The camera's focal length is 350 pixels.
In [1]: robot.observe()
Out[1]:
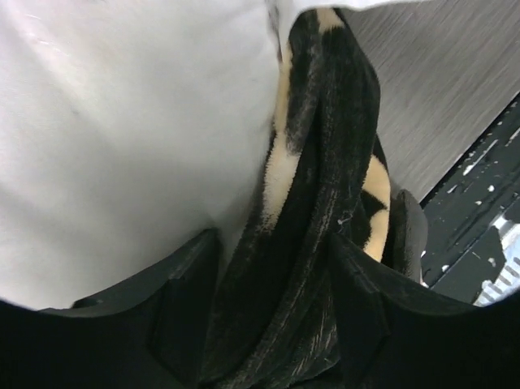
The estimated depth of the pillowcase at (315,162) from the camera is fourteen centimetres.
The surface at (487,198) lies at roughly thirty-one centimetres from the camera.
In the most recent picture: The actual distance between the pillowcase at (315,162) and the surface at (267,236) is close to four centimetres.
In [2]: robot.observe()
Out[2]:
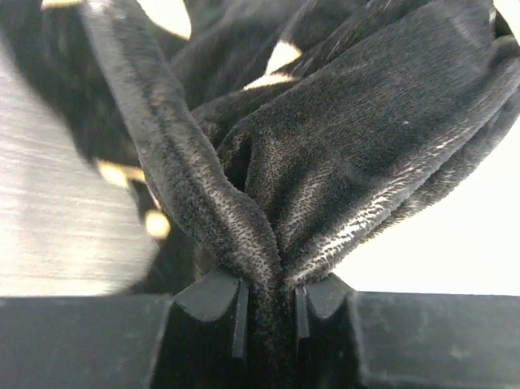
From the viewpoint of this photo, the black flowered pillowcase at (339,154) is fourteen centimetres away.
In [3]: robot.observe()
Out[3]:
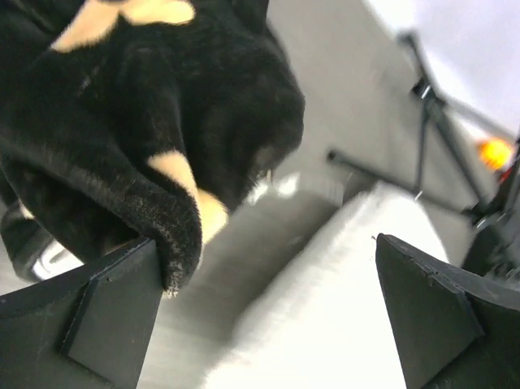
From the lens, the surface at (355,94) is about forty-seven centimetres away.
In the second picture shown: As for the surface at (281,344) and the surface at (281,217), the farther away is the surface at (281,217).
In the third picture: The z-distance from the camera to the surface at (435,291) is nine centimetres.
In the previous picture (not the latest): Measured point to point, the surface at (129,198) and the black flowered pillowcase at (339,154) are twenty-five centimetres apart.
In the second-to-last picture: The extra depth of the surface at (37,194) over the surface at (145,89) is nineteen centimetres.
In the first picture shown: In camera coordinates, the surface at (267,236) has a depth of fourteen centimetres.
